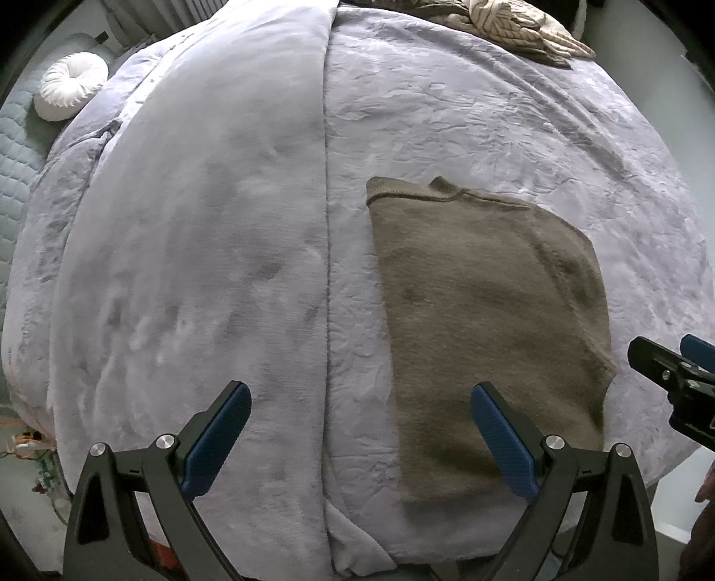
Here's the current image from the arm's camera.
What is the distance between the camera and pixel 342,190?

29.1 cm

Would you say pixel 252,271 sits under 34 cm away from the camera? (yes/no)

yes

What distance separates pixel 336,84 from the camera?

31.8 cm

